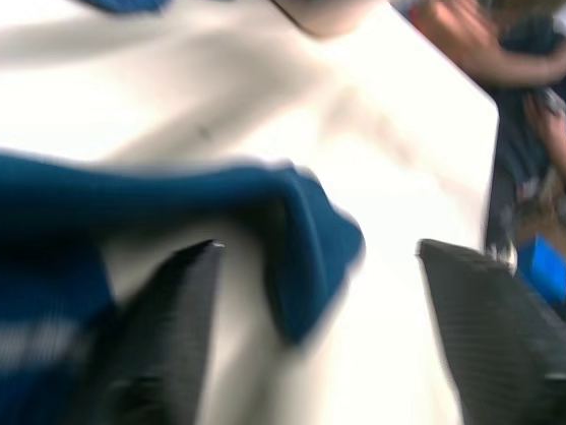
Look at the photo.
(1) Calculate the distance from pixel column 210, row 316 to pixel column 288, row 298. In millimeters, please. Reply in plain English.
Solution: In the real scene, pixel column 210, row 316 and pixel column 288, row 298 are separated by 51 mm, point to point.
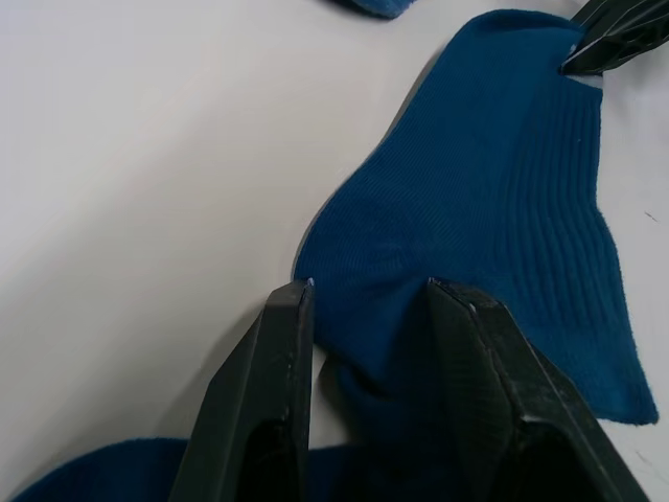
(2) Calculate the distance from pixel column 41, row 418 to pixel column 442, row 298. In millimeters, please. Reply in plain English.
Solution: In the real scene, pixel column 41, row 418 and pixel column 442, row 298 are separated by 83 mm, point to point.
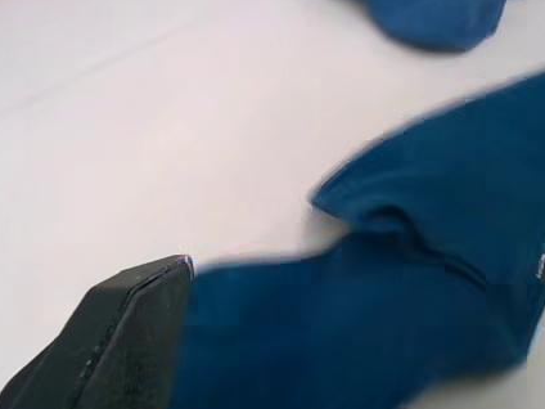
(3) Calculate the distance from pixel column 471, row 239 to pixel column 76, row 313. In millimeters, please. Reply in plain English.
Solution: In the real scene, pixel column 471, row 239 and pixel column 76, row 313 are separated by 129 mm, point to point.
